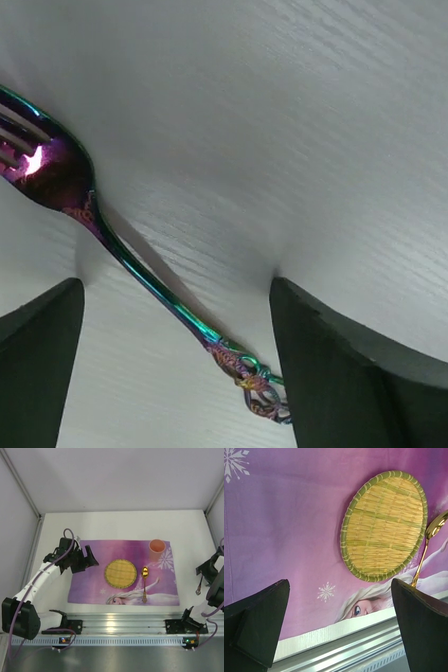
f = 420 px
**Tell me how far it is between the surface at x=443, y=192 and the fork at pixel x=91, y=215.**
11.0 cm

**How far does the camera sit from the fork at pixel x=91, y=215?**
12.8 cm

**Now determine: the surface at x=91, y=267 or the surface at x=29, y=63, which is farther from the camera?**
The surface at x=91, y=267

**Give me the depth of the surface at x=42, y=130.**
11.4 cm

